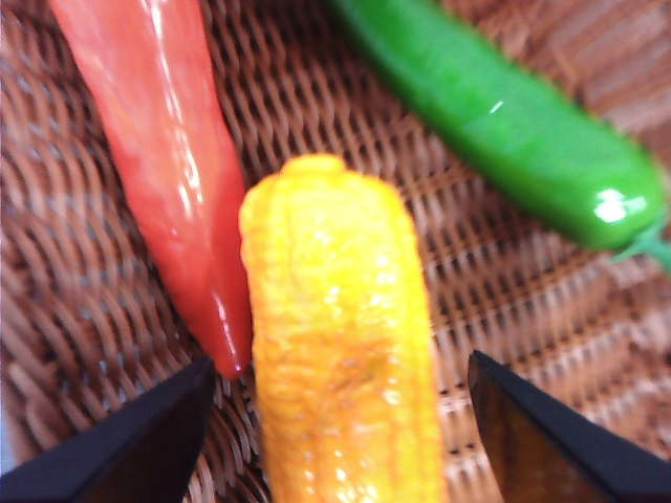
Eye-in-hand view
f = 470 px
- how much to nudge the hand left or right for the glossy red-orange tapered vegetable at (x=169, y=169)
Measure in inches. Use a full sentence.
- Lining my fingers up with the glossy red-orange tapered vegetable at (x=169, y=169) takes a sideways move of 1.9 in to the left.
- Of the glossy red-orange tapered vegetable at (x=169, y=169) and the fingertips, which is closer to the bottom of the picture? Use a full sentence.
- The fingertips are closer to the bottom edge than the glossy red-orange tapered vegetable at (x=169, y=169).
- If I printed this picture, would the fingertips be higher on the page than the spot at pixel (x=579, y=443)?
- Yes.
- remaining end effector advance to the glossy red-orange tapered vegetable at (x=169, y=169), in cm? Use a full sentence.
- The gripper's remaining advance to be level with the glossy red-orange tapered vegetable at (x=169, y=169) is 2.7 cm.
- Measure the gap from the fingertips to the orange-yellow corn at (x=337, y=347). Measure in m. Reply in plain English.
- Straight-line range from the fingertips to the orange-yellow corn at (x=337, y=347): 0.014 m.
